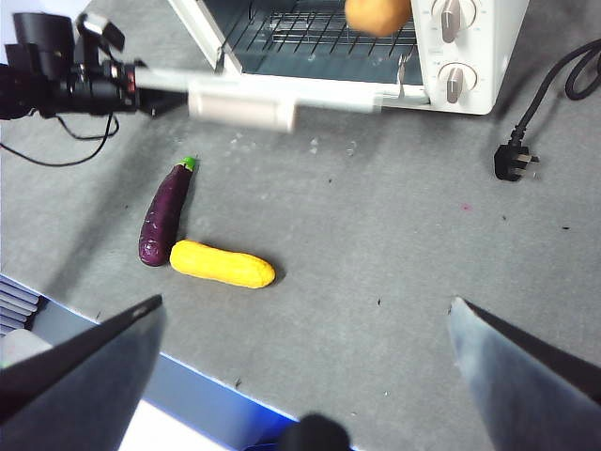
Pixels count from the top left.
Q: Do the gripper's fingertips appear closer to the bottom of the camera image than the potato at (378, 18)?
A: yes
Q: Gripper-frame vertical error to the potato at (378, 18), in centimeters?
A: up 10.7 cm
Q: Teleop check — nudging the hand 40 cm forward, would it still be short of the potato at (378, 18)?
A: no
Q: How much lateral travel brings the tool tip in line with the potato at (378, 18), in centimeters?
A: right 6.5 cm
